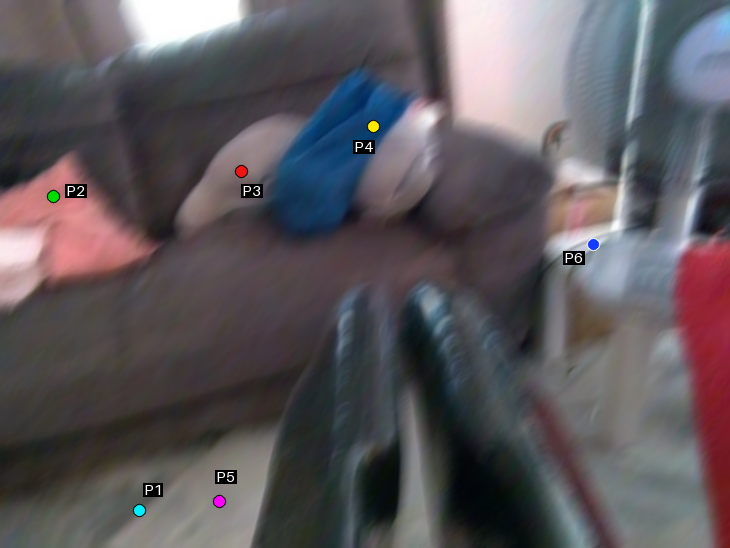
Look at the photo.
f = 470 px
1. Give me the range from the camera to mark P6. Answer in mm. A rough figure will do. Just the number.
991
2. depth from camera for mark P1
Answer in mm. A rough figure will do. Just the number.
995
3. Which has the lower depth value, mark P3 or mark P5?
mark P5
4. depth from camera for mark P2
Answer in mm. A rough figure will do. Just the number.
1074
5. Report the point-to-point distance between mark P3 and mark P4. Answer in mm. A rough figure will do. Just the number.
382
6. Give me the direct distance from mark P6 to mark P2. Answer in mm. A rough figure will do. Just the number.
1236
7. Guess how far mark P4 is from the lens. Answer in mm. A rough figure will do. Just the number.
971
